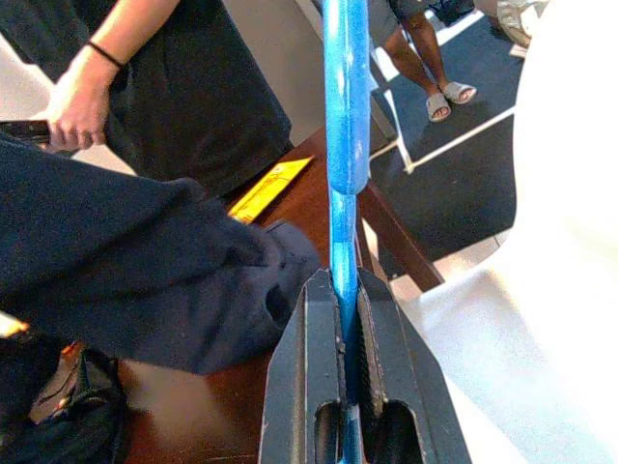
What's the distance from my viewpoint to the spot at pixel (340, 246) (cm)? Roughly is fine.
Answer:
9 centimetres
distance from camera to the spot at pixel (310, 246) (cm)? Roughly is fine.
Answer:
33 centimetres
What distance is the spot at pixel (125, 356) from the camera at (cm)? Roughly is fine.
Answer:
22 centimetres
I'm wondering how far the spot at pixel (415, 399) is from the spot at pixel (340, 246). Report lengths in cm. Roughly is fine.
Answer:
4 centimetres
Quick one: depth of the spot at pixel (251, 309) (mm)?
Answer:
243 millimetres
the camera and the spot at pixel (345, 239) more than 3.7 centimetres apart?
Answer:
yep
